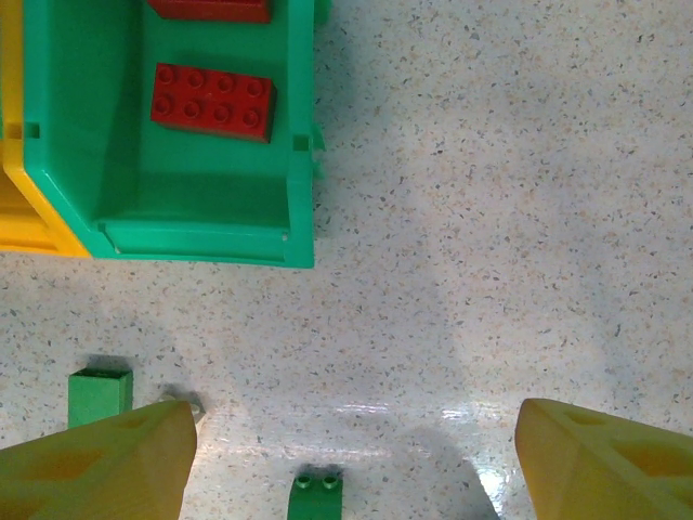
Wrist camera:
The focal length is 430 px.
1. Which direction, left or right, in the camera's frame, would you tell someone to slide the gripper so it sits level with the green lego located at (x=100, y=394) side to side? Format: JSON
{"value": "left"}
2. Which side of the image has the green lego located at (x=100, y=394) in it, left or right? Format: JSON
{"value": "left"}
